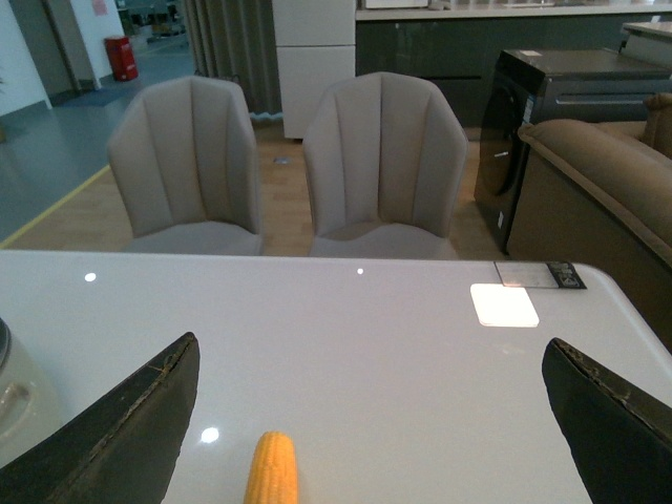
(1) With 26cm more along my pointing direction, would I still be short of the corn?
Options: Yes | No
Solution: No
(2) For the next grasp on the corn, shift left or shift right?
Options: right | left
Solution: left
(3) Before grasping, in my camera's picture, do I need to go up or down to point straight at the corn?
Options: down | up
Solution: down
